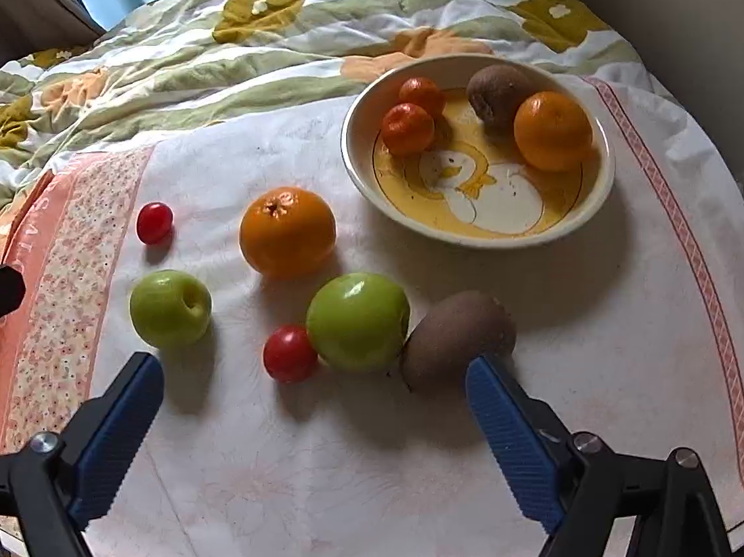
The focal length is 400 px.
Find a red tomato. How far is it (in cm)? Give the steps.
Position in the image: (291, 361)
Opposite edges: (276, 330), (300, 380)
Size in the image = √((300 - 276)² + (380 - 330)²) = 55 px
Physical size ≈ 3.2 cm
Depth = focal length × physical size / size in the image = 400 × 3.2 / 55 = 23.3 cm
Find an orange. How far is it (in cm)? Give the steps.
Position in the image: (287, 234)
Opposite edges: (239, 232), (335, 232)
Size in the image = 335 - 239 = 96 px
Physical size ≈ 5.9 cm
Depth = focal length × physical size / size in the image = 400 × 5.9 / 96 = 24.6 cm
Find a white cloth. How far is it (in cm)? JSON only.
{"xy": [338, 500], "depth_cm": 18.4}
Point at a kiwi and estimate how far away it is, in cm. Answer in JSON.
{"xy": [466, 326], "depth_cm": 18.5}
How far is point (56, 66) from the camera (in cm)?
107.7
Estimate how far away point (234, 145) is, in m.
0.36
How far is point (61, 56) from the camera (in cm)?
117.1
